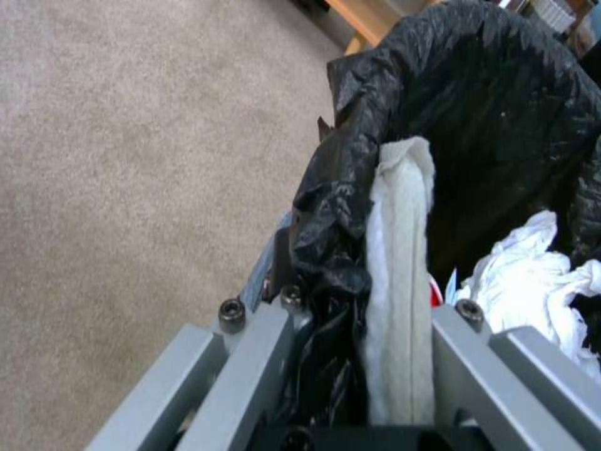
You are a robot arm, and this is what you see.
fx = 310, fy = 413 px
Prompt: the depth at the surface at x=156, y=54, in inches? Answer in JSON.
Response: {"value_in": 26.4}

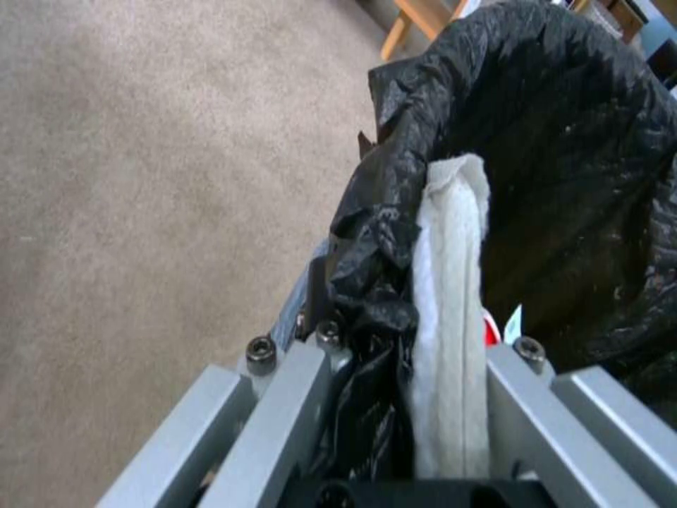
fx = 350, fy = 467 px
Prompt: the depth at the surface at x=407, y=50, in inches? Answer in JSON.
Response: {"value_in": 51.9}

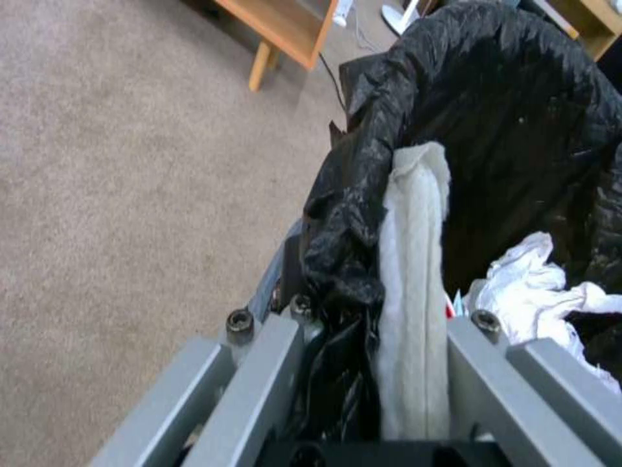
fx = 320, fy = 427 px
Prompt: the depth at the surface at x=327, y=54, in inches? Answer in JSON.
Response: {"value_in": 53.8}

